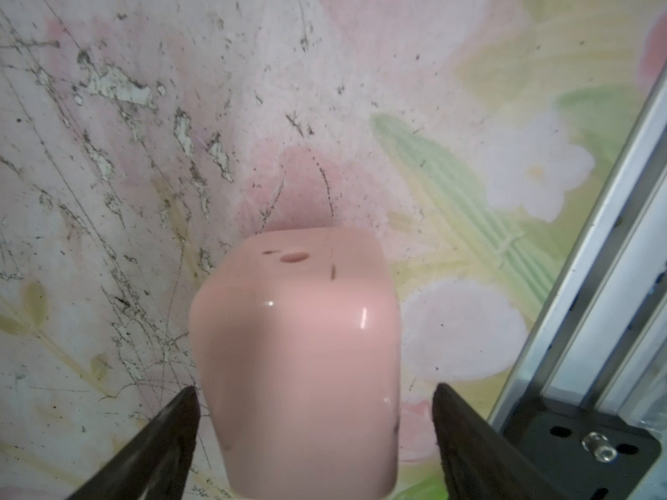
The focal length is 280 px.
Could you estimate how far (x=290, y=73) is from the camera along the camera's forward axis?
0.384ft

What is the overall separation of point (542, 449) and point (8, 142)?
0.313m

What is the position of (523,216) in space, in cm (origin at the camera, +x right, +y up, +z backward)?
(8.7, 1.5, -13.4)

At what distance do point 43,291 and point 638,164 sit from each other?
30.2 centimetres

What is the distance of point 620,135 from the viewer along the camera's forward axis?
0.123 metres

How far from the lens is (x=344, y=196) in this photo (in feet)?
0.435

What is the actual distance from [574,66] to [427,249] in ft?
0.288

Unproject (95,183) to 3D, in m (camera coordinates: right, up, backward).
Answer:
(-0.119, 0.031, -0.132)

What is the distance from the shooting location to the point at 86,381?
17.0cm

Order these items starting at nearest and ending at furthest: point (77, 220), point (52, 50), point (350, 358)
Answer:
point (350, 358) → point (52, 50) → point (77, 220)

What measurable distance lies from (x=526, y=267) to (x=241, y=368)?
13.9 centimetres

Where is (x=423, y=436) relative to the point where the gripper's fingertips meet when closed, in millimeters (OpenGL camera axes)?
(59, -57, -79)

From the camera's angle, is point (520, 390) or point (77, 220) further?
point (520, 390)

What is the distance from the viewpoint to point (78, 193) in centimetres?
13.4

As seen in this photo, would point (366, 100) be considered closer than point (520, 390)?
Yes

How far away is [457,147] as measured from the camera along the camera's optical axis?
125mm

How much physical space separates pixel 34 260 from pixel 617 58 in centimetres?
28.9

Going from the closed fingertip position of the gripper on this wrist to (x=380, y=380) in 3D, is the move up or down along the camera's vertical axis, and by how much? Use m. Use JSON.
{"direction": "up", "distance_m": 0.019}

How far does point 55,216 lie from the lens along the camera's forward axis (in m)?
0.138

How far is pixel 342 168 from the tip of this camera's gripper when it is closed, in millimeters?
90

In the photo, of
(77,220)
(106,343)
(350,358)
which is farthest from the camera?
(106,343)

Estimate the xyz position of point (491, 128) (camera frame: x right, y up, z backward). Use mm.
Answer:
(67, 49, -123)

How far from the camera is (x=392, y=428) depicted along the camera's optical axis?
0.244 feet

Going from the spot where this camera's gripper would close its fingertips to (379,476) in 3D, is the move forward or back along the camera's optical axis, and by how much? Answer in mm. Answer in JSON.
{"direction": "back", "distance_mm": 18}

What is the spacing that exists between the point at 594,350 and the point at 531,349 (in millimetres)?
31

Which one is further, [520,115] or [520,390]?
[520,390]

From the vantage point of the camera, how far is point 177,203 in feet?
0.442
